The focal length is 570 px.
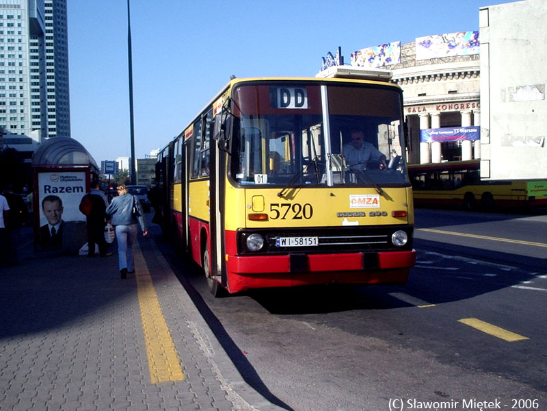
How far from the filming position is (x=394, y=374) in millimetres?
5133

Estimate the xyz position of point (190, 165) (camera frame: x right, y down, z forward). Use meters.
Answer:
(-1.61, -0.78, 11.02)

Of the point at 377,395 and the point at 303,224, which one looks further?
the point at 303,224

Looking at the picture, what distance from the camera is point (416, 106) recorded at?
7181 cm

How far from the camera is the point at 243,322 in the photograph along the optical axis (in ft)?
23.9

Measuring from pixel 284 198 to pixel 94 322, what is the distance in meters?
2.71

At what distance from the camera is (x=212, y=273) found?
808cm

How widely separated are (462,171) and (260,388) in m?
31.0

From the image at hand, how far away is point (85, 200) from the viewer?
43.1 ft

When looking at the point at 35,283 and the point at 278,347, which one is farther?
the point at 35,283

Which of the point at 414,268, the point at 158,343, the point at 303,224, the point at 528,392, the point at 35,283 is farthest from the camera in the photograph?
the point at 414,268

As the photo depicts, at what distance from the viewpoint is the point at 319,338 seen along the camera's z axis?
21.0ft

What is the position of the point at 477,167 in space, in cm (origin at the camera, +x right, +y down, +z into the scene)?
(1145, -213, 3184)

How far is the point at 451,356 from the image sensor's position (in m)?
5.63

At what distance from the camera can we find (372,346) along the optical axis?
6.05 meters

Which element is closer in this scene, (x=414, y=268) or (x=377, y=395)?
(x=377, y=395)

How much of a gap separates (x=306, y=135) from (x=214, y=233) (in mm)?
1957

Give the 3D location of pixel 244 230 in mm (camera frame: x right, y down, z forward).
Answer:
(-343, 294, 6695)

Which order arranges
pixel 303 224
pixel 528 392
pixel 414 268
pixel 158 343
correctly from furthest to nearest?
1. pixel 414 268
2. pixel 303 224
3. pixel 158 343
4. pixel 528 392

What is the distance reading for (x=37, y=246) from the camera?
16.3 meters

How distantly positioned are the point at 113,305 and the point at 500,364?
4922mm

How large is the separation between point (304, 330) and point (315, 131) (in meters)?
2.44

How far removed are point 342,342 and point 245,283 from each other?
1.37m
